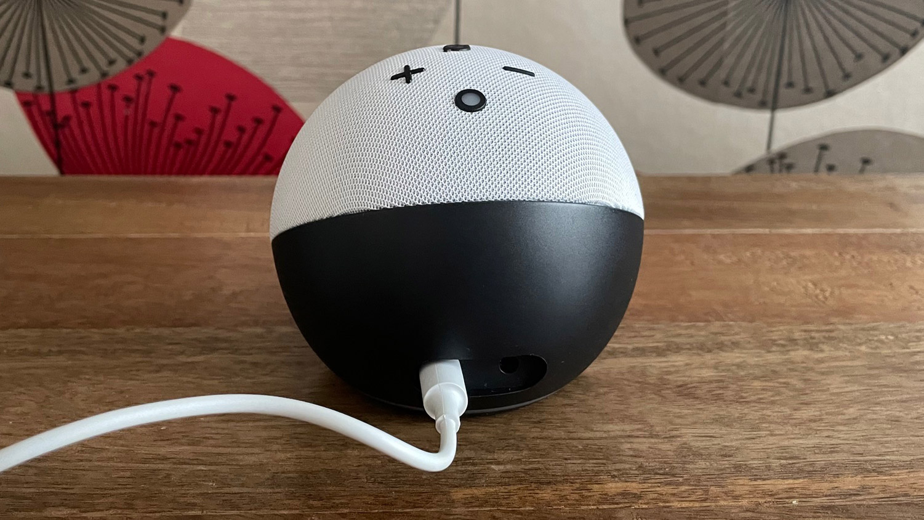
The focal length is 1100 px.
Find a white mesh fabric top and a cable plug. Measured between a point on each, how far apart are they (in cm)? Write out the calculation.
White mesh fabric top: at (450, 140), depth ≈ 28.9 cm
Cable plug: at (444, 394), depth ≈ 29.7 cm
Offset in the image plane ≈ 6.7 cm
Depth offset = 29.7 - 28.9 = 0.8 cm
Straight-line distance = √(offset in the image plane² + depth offset²) = √(6.7² + 0.8²) = 6.7 cm
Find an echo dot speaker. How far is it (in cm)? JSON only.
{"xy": [458, 226], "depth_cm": 28.4}
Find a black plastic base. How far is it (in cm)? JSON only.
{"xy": [461, 293], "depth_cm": 28.8}
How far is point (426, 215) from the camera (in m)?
0.28
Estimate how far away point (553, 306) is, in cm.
29.5
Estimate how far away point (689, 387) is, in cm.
34.6
